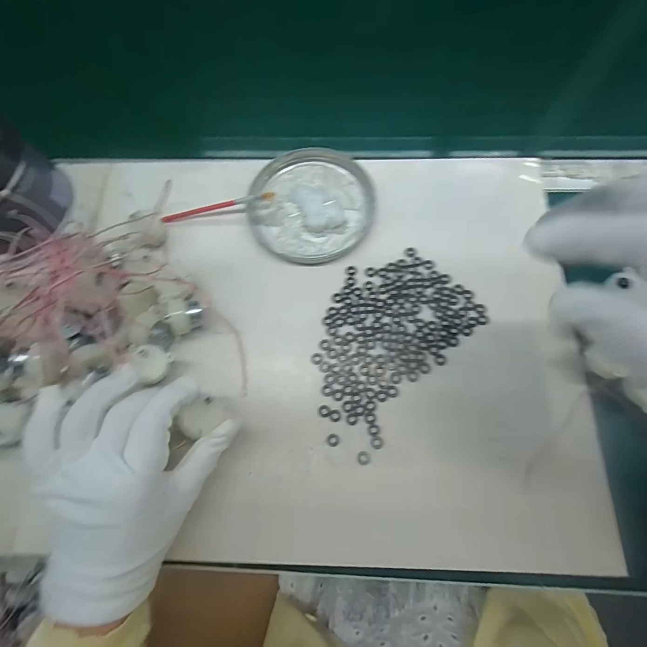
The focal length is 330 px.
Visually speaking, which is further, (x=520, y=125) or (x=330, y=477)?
(x=520, y=125)

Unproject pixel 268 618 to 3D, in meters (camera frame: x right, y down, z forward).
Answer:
(-0.055, 0.299, 0.330)

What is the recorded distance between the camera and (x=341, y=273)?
0.321m

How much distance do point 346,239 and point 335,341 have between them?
0.109 meters

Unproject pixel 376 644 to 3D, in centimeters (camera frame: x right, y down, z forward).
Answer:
(3.9, 24.0, 24.3)

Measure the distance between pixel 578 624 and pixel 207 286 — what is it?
50.1 centimetres

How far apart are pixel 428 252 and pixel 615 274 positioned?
0.203 metres

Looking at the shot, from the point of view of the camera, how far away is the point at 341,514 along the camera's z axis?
25.7 centimetres

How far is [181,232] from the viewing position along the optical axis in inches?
13.38

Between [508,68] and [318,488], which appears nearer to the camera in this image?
[318,488]

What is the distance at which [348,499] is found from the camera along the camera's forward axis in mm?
261

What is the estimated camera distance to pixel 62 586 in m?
0.201

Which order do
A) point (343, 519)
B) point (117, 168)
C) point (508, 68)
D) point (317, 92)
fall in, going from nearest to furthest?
point (343, 519) → point (117, 168) → point (508, 68) → point (317, 92)

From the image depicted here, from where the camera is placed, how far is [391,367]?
293mm

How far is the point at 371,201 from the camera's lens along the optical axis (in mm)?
340

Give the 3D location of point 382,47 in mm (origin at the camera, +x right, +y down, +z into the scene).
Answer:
(152, -715, 842)

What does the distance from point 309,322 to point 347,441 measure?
111mm

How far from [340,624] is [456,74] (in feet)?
3.609

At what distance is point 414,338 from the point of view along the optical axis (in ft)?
0.983

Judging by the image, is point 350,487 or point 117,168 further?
point 117,168

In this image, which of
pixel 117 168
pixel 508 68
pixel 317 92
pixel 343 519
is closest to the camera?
pixel 343 519

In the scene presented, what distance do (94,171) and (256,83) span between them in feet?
2.138

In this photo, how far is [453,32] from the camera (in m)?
0.795
